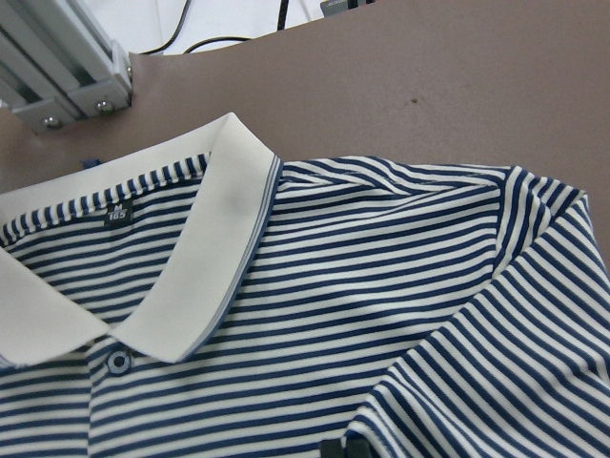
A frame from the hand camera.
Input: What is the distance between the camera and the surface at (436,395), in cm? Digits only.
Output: 17.9
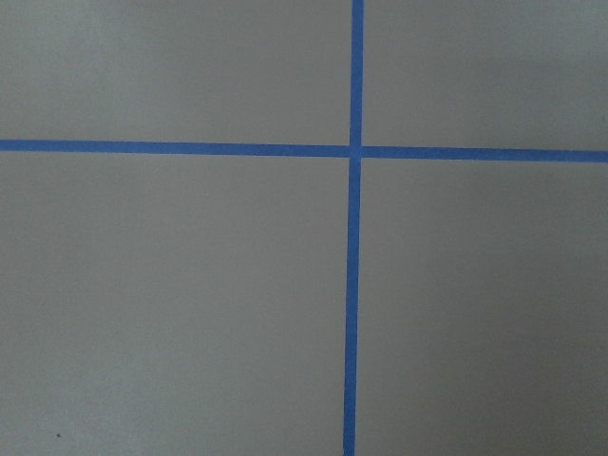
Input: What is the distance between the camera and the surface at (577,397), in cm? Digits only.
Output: 36.7
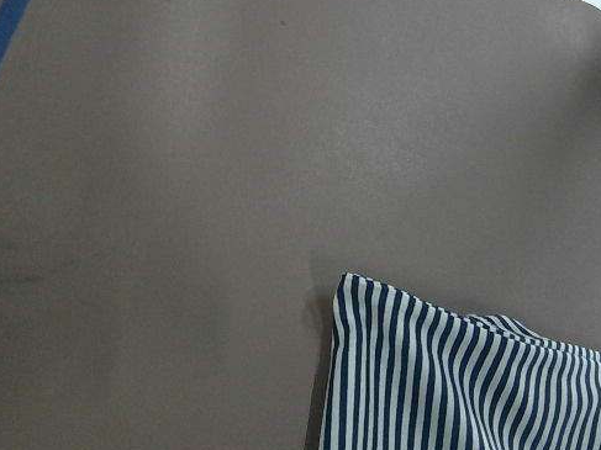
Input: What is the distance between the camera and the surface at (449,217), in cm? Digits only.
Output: 30.7
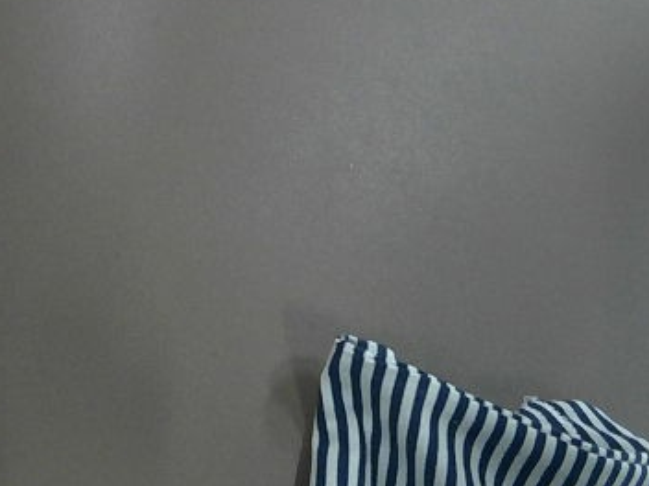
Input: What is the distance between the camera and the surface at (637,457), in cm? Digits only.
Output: 29.3
